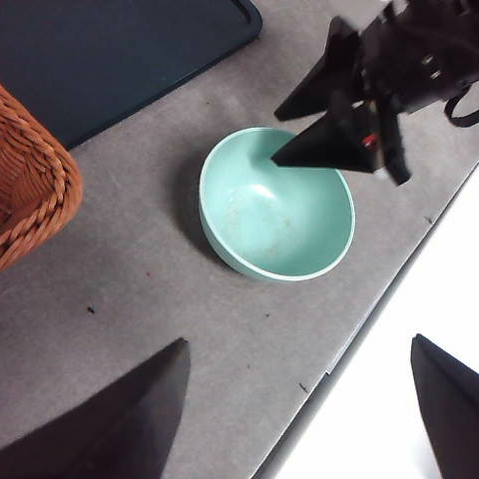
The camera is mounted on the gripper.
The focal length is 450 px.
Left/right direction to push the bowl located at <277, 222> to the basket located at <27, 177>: left.
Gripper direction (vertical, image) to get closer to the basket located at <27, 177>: up.
